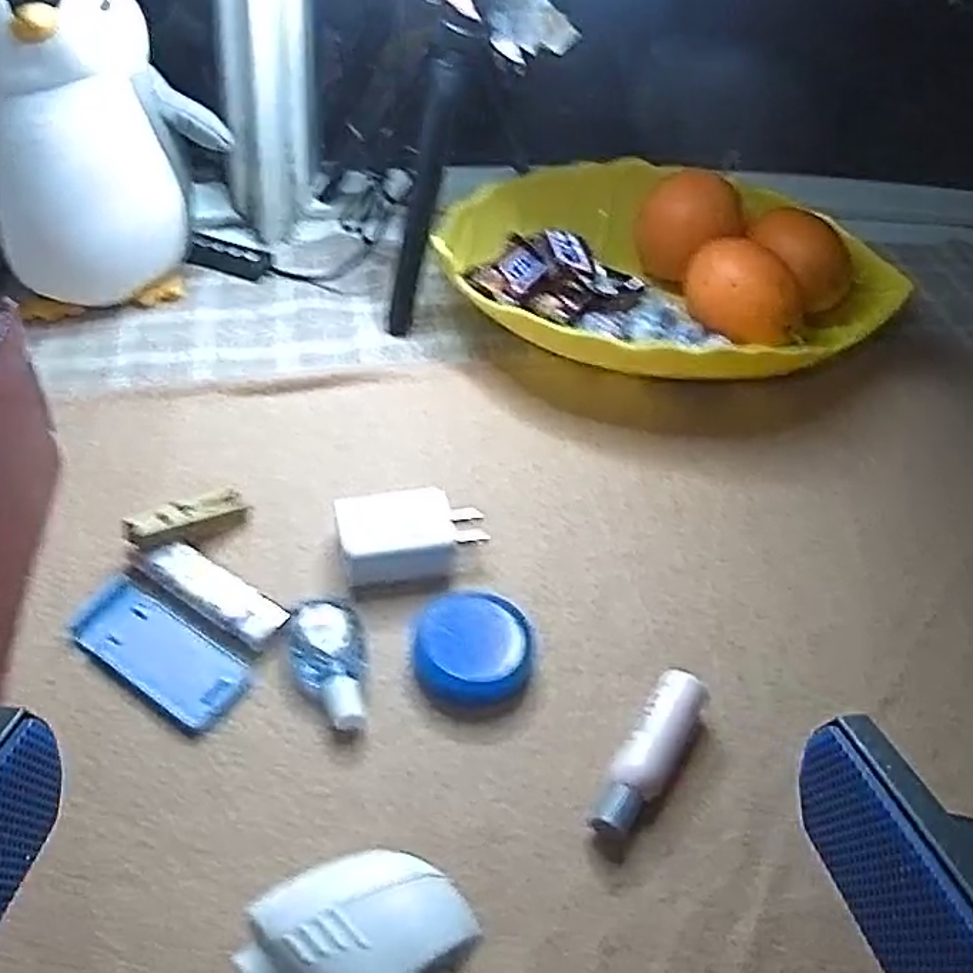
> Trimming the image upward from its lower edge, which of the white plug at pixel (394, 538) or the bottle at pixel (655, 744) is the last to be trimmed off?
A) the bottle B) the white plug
B
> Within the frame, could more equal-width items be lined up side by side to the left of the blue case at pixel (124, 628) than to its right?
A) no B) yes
A
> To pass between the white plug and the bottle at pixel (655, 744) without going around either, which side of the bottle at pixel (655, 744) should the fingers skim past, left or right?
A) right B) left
B
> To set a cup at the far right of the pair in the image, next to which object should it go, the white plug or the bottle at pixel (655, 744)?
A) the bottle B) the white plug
A
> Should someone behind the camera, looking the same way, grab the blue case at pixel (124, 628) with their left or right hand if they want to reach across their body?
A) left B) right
B
